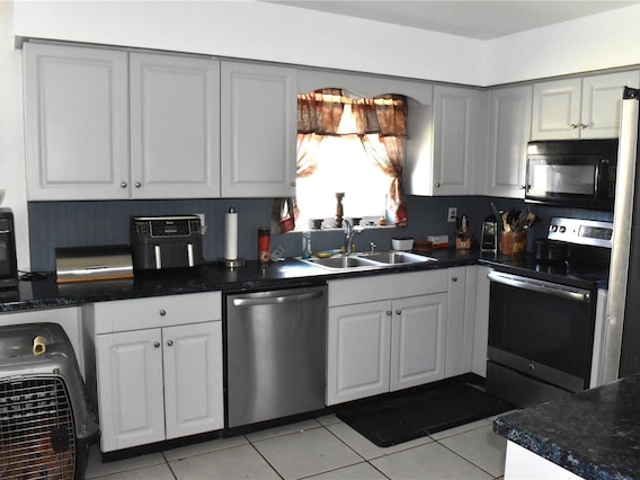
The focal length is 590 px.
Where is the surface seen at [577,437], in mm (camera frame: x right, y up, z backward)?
(586, -450, -1346)

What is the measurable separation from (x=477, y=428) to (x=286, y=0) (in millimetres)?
2594

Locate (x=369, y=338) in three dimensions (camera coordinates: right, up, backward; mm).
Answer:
(290, -582, -3501)

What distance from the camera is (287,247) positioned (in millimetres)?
3835

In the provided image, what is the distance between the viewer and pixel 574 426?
4.61ft

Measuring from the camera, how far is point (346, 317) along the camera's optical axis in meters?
3.40

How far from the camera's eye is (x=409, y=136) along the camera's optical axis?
13.7 ft

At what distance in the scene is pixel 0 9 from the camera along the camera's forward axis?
2.94 metres

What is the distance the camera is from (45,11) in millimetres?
2739

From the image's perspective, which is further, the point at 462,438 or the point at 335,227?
the point at 335,227

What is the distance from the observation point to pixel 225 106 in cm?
318

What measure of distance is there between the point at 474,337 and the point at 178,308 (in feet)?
6.65

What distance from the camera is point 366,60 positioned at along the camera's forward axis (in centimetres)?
357

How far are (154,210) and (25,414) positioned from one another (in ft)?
4.25

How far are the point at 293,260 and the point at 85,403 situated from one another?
4.95 ft

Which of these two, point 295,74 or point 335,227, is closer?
point 295,74

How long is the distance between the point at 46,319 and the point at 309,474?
1586mm

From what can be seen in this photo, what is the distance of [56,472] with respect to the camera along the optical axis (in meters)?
2.56

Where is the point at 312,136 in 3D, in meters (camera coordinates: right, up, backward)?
(-0.05, 0.66, -3.81)

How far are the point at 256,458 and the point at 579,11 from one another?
3.03 m

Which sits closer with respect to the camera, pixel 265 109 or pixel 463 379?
pixel 265 109
